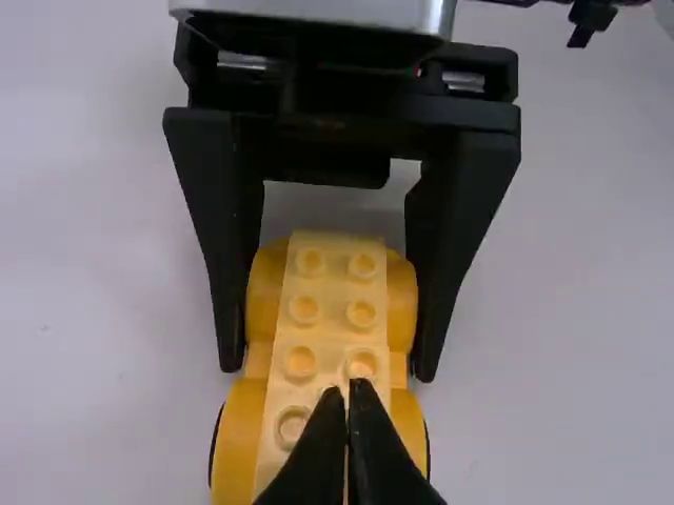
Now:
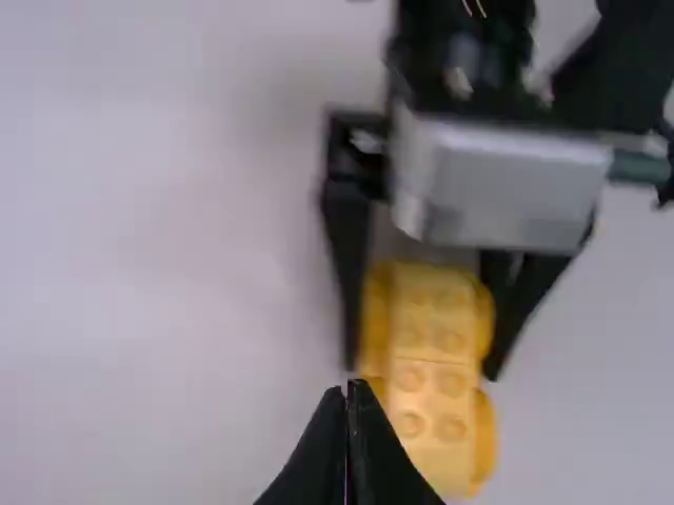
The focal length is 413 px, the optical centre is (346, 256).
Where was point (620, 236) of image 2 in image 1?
[561, 236]
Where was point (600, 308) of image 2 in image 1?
[546, 313]
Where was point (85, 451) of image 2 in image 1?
out of view
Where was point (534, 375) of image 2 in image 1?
[471, 393]
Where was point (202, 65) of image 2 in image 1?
[106, 72]
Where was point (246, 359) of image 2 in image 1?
[93, 381]
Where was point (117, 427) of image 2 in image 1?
out of view
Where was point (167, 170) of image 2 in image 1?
[40, 168]
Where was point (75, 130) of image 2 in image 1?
out of view
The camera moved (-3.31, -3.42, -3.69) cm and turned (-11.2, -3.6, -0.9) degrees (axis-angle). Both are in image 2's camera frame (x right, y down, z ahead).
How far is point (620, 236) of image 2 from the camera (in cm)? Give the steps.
Same point in image 1: (561, 236)
Lens distortion: small
Corrected for the turn = (561, 236) rotated by (11.2, 3.6, 0.9) degrees = (603, 155)
Disparity in y = 155 - 236 = -81 px
Pixels from centre = 155 - 256 = -101 px
Depth = (focal length * move down - pixels from centre * move ahead) / disparity = (413 * (-3.42) - (-101) * (-3.69)) / (-81) = (-1412.46 - 372.69) / (-81) = -1785.15 / (-81) = 22.0 cm
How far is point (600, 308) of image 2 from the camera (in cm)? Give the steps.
Same point in image 1: (546, 313)
Lens distortion: small
Corrected for the turn = (546, 313) rotated by (11.2, 3.6, 0.9) degrees = (577, 236)
Disparity in y = 236 - 308 = -72 px
Pixels from centre = 236 - 256 = -20 px
Depth = (focal length * move down - pixels from centre * move ahead) / disparity = (413 * (-3.42) - (-20) * (-3.69)) / (-72) = (-1412.46 - 73.8) / (-72) = -1486.26 / (-72) = 20.6 cm
